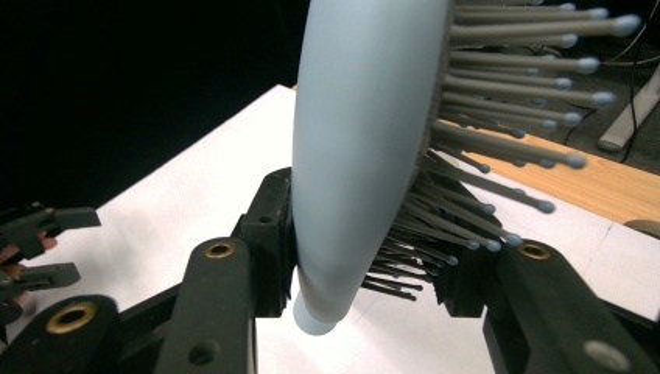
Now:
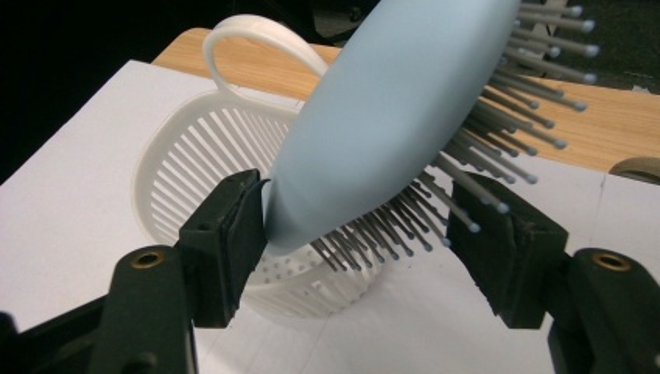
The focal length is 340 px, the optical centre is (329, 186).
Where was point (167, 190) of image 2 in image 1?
hidden
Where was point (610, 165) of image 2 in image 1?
[624, 221]
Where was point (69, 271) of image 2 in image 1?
[228, 214]
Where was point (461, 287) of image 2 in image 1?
hidden
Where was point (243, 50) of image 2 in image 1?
hidden
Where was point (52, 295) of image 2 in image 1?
[216, 226]
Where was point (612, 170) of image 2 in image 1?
[624, 225]
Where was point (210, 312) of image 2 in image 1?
on the gripper
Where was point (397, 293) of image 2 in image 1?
hidden
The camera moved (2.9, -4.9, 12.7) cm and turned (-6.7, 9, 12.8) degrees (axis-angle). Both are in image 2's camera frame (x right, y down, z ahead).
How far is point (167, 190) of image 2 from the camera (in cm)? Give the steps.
In image 1: hidden, so can't triangulate
Estimated depth ~ 19.7 cm
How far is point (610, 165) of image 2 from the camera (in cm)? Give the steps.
In image 1: (624, 221)
Lens distortion: small
With the camera's turn undone = (624, 221) rotated by (6.7, -9, -12.8) degrees = (539, 126)
Parallax in x = 539 - 610 = -71 px
Pixels from centre = 539 - 329 = 210 px
Depth = (focal length * move right - pixels from centre * move ahead) / parallax = (340 * 2.9 - 210 * 12.7) / (-71) = (986 - 2667) / (-71) = -1681 / (-71) = 23.7 cm
